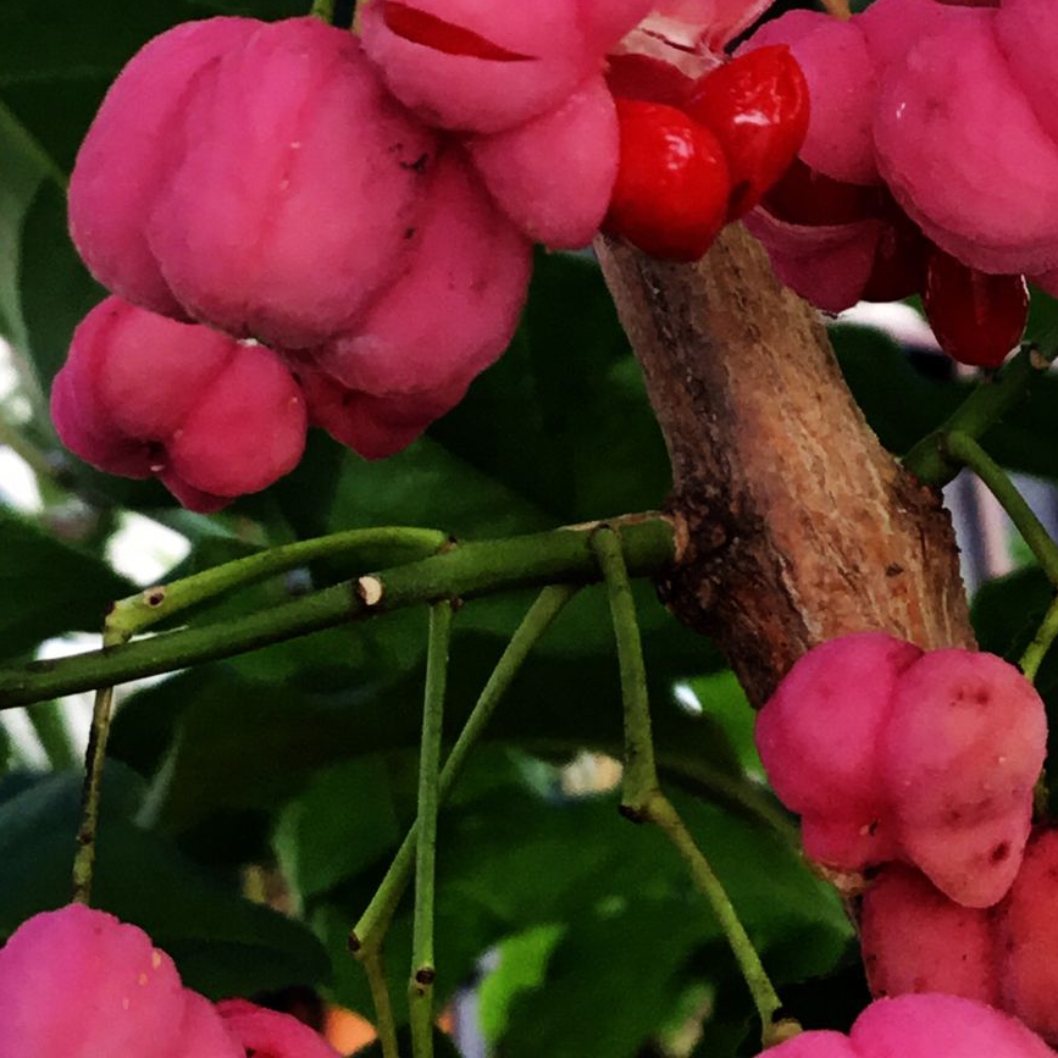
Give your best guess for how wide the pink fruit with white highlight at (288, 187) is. 1.1cm wide.
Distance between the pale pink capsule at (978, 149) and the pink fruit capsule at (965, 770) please Approximately 2.4cm.
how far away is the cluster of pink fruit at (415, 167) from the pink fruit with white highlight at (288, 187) I get 0.5cm.
